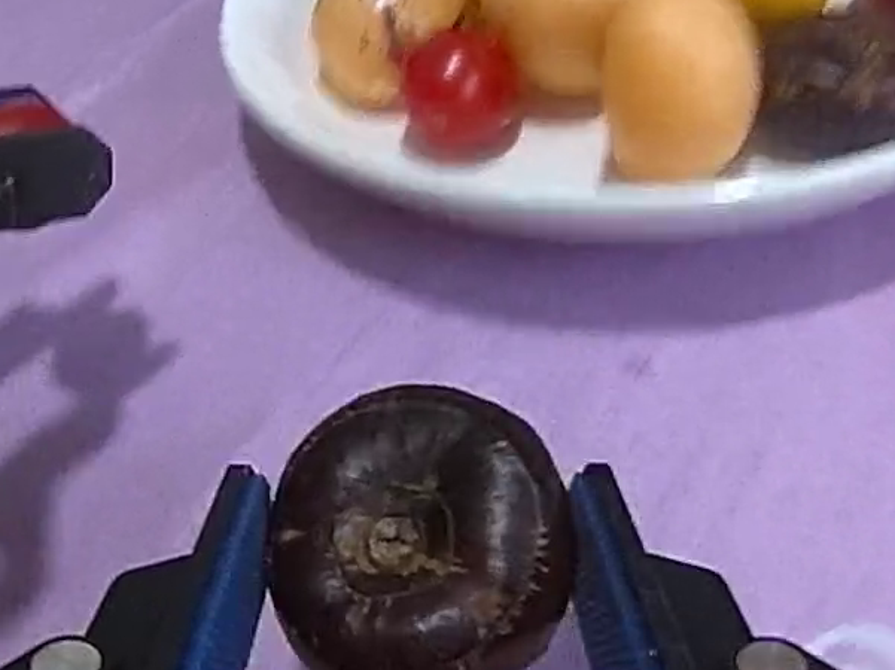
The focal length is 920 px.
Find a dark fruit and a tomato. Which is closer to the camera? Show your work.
Dark fruit: pixel (425, 559), depth ≈ 10.8 cm
Tomato: pixel (457, 75), depth ≈ 21.5 cm
Depths: 10.8 < 21.5
Answer: dark fruit
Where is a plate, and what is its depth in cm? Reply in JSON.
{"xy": [548, 189], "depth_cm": 17.2}
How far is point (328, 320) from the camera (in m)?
0.218
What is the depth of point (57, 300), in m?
0.249
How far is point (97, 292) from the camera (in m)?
0.247
